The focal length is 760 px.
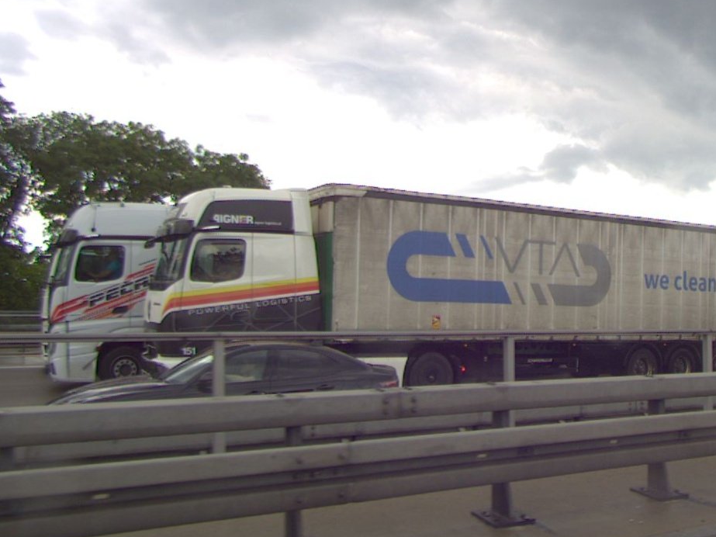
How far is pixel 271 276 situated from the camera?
14088 millimetres

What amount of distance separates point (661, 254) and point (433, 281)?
6258mm

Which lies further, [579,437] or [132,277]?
[132,277]

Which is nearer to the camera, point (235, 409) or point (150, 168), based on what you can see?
point (235, 409)

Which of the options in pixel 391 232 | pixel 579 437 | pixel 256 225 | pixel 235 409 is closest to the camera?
pixel 235 409

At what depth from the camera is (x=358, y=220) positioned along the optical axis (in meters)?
14.7

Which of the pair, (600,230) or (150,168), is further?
(150,168)

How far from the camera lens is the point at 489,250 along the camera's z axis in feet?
51.7

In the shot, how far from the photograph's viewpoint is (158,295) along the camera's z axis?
14.8 meters

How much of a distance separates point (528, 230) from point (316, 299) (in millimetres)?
4950

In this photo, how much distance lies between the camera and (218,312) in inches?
540

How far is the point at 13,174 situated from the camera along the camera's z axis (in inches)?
1808

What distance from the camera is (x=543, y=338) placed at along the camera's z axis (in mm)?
17063

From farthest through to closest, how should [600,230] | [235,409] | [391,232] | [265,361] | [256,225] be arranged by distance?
[600,230] → [391,232] → [256,225] → [265,361] → [235,409]

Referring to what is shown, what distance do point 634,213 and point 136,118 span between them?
42.5 m

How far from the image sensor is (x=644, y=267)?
1740 cm

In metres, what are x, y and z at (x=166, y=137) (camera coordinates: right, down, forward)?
(-12.69, -8.51, 55.45)

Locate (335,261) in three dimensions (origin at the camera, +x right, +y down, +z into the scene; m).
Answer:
(-0.37, -0.12, 14.63)

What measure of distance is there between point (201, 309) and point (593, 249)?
8590mm

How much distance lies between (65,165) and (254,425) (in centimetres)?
4700

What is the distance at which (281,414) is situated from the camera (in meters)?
4.14

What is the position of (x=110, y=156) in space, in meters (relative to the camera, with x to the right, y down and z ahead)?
(-14.45, -6.40, 49.20)

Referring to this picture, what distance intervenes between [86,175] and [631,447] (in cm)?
4866
